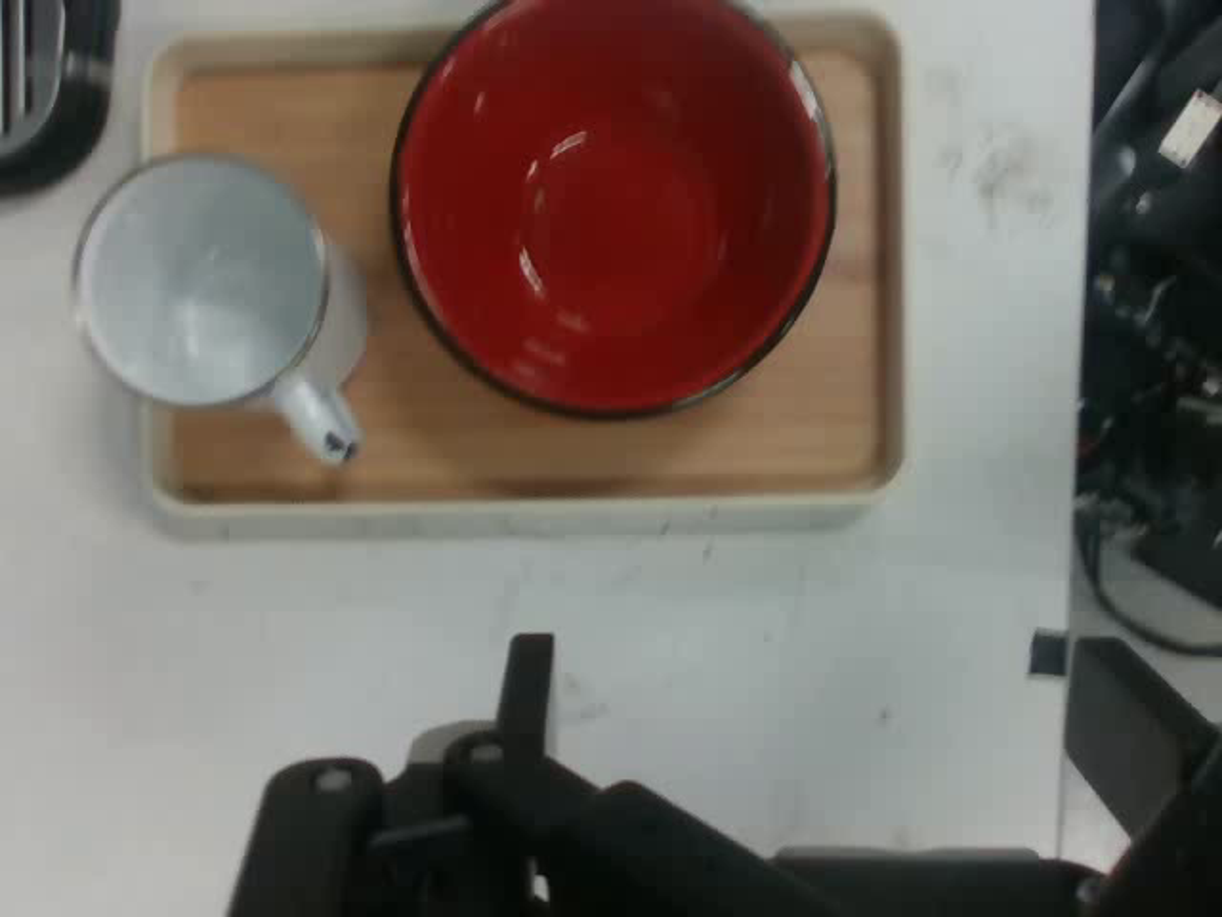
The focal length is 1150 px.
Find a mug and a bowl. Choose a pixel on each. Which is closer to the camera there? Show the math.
Mug: pixel (205, 285), depth ≈ 41.0 cm
Bowl: pixel (611, 201), depth ≈ 46.4 cm
Depths: 41.0 < 46.4
Closer: mug
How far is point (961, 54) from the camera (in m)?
0.468
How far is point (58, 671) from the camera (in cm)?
47.7
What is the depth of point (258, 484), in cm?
47.6
